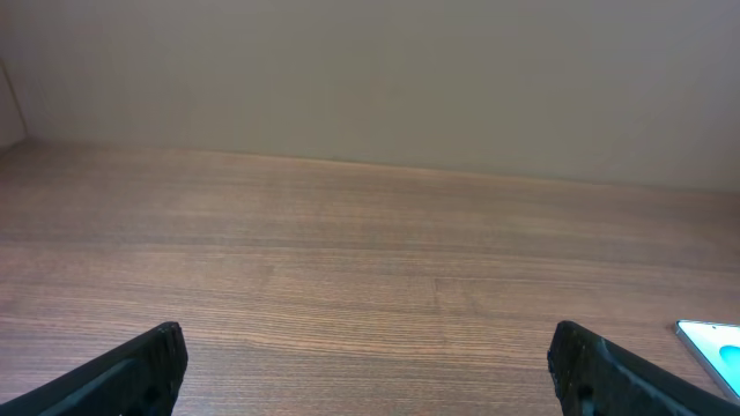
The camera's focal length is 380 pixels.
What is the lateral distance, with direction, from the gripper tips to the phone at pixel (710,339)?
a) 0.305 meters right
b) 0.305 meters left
a)
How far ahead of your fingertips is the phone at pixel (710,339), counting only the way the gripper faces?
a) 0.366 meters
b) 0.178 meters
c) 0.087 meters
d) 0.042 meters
b)
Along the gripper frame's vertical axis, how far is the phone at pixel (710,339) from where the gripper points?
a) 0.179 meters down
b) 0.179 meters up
a)
